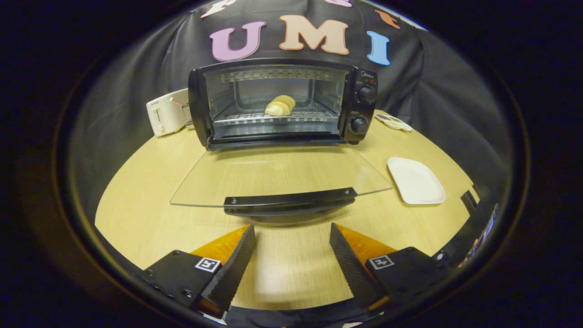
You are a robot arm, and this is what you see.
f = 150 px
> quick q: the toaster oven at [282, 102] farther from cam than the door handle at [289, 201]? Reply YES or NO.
YES
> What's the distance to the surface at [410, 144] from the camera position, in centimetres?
The depth is 37.8 centimetres.
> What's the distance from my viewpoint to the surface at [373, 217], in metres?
Close to 0.180 metres.
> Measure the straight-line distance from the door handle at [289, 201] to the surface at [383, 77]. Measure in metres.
It comes to 0.923 metres.
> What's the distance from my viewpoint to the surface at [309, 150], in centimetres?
Estimated at 31.0 centimetres.
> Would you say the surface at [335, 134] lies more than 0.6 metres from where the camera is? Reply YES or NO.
NO
